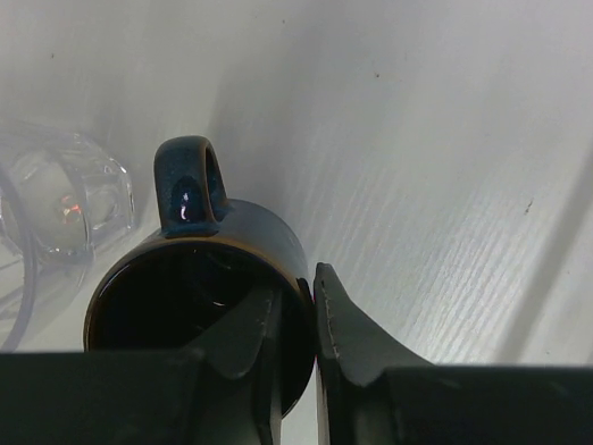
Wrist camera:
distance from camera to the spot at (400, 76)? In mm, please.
183
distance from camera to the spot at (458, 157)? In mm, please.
188
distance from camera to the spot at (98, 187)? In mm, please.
197
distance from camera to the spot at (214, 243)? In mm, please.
115
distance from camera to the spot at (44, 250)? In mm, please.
203
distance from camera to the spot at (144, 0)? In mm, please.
183
